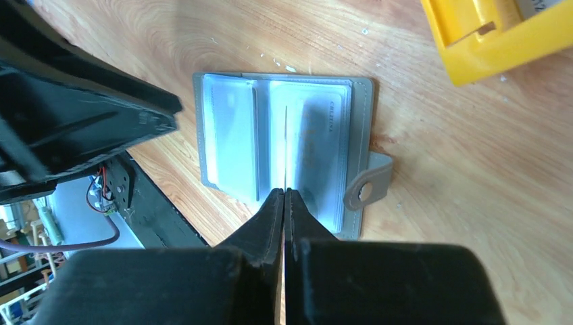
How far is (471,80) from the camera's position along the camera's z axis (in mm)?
100

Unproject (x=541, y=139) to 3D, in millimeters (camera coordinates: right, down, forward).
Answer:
(109, -9, 121)

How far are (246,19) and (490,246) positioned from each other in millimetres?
202

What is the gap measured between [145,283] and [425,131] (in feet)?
0.492

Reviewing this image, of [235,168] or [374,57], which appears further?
[235,168]

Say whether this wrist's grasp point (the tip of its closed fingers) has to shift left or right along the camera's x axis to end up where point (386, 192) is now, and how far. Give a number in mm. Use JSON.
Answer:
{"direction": "right", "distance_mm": 62}

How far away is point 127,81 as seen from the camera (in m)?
0.194

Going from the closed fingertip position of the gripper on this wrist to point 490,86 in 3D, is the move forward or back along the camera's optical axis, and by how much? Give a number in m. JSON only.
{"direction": "back", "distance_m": 0.022}

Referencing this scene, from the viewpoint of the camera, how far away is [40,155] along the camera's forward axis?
0.556 ft

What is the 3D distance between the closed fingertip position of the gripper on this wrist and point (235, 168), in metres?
0.092

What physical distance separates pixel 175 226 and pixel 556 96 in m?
0.349

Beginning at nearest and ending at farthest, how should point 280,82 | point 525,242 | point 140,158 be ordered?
point 525,242 < point 280,82 < point 140,158

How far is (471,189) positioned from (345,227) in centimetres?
7.6

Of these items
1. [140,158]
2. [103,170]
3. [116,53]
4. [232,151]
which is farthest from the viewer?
[103,170]

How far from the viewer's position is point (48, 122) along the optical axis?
0.169 metres

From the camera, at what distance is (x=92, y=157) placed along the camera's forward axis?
0.183 m

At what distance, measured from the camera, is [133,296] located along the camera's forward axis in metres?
0.031

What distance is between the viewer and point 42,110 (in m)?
0.165

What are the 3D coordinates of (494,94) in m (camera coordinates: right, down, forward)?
(0.094, -0.029, 0.127)

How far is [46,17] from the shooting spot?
44.8cm

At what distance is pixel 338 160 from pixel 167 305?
0.507ft

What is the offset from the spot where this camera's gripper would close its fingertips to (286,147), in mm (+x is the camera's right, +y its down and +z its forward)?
(8, -27, 51)

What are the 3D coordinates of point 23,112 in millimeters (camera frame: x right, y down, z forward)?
(-147, -27, 162)

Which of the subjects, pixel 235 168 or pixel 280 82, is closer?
pixel 280 82

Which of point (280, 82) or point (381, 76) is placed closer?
point (381, 76)

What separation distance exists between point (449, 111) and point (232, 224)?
0.679 ft

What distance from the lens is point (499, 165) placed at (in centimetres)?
13.3
